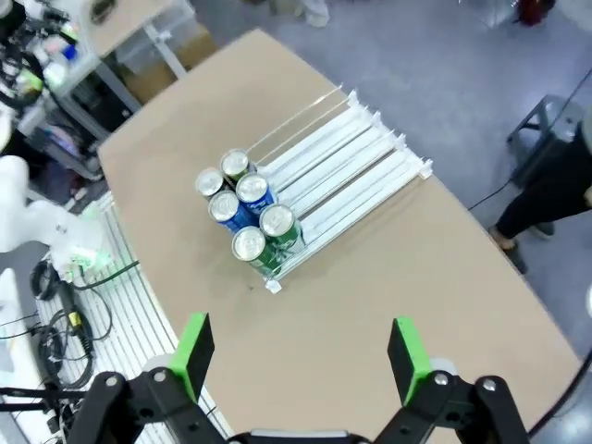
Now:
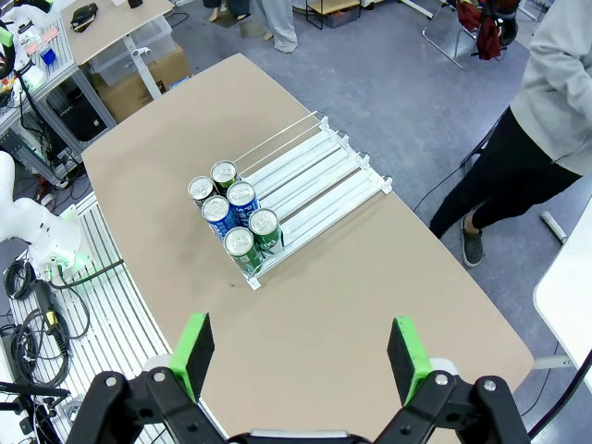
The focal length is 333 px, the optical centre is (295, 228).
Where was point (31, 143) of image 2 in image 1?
[63, 139]
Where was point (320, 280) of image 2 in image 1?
[348, 283]
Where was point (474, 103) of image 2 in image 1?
[519, 72]
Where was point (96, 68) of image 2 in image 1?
[120, 59]
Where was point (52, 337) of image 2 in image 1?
[76, 338]
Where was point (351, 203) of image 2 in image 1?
[385, 190]
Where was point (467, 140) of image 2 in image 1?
[514, 112]
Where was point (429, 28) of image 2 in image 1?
out of view
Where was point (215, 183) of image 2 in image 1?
[225, 176]
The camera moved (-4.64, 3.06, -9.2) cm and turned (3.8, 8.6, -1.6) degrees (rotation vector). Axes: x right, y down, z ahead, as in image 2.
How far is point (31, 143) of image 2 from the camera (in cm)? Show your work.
Match in image 1: (63, 139)
Lens distortion: too large to triangulate
Estimated depth ≈ 171.1 cm
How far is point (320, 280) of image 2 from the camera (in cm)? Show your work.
Match in image 1: (348, 283)
Lens distortion: small
Without the rotation = (348, 283) rotated by (-3.8, -8.6, 1.6) degrees = (296, 306)
Disparity in y = 306 − 280 = 26 px
Pixels from centre = 306 − 228 = 78 px
Depth = (focal length × move down − pixels from centre × move ahead) ÷ disparity = (333 × 3.06 − 78 × (-9.2)) ÷ 26 = (1018.98 − (-717.6)) ÷ 26 = 1736.58 ÷ 26 = 66.8 cm
